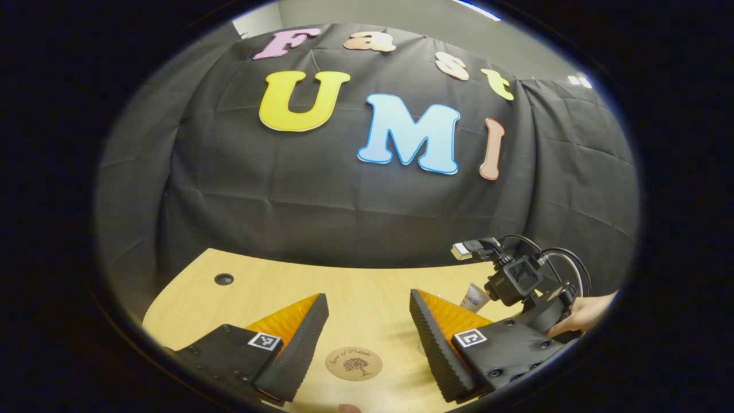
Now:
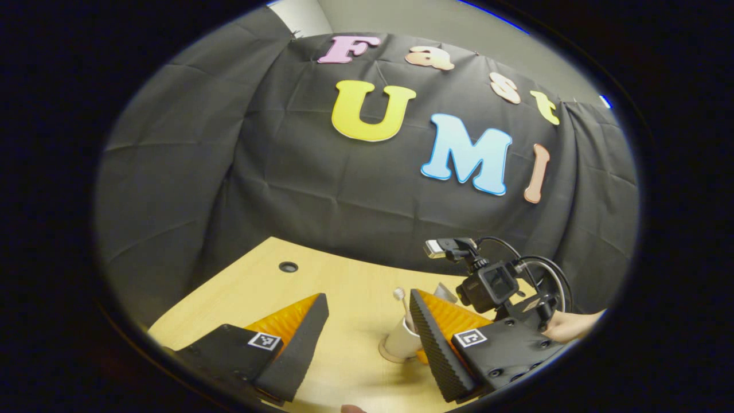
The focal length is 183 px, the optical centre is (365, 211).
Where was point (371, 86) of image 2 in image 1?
[302, 74]
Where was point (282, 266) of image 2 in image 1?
[218, 279]
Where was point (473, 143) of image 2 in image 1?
[416, 121]
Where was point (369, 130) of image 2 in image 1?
[297, 119]
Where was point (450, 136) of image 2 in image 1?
[388, 115]
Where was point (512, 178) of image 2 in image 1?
[463, 154]
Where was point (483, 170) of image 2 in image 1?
[428, 149]
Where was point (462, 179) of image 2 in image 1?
[405, 160]
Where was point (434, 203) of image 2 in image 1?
[376, 191]
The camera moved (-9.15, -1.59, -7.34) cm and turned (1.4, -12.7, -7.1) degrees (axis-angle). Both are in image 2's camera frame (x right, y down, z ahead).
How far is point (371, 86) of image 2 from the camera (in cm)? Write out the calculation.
In image 1: (302, 74)
Lens distortion: too large to triangulate
Estimated depth ≈ 64.5 cm
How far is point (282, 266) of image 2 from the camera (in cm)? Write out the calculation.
In image 1: (218, 279)
Lens distortion: too large to triangulate
Estimated depth ≈ 52.4 cm
